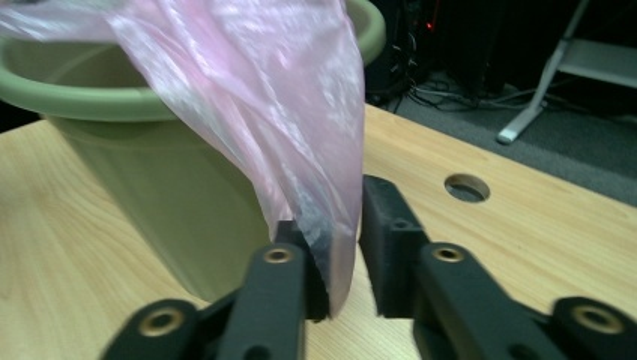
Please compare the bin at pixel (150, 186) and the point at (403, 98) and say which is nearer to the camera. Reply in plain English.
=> It looks like the bin at pixel (150, 186) is nearer.
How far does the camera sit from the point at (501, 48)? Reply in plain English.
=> Depth: 1518 millimetres.
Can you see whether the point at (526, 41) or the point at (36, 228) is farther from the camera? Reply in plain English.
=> My answer is the point at (526, 41).
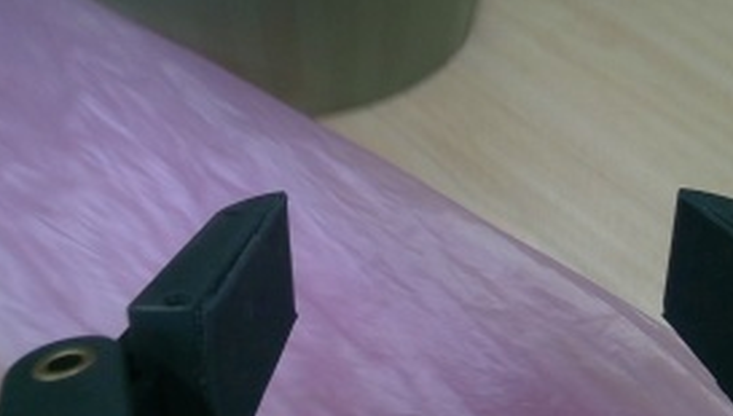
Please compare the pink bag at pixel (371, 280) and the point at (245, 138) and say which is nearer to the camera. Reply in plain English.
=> It looks like the pink bag at pixel (371, 280) is nearer.
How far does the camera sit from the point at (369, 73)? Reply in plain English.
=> Depth: 189 millimetres.
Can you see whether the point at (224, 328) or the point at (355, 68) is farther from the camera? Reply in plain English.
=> My answer is the point at (355, 68).
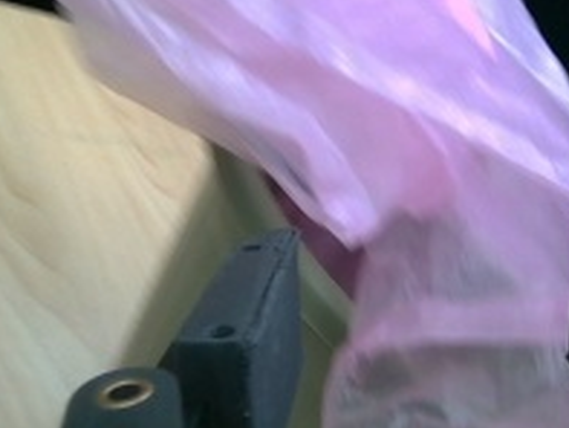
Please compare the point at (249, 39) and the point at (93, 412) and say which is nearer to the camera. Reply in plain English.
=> It looks like the point at (93, 412) is nearer.
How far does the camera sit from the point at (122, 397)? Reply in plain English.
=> Depth: 68 millimetres.
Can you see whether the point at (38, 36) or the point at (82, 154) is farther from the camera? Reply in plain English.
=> My answer is the point at (38, 36).
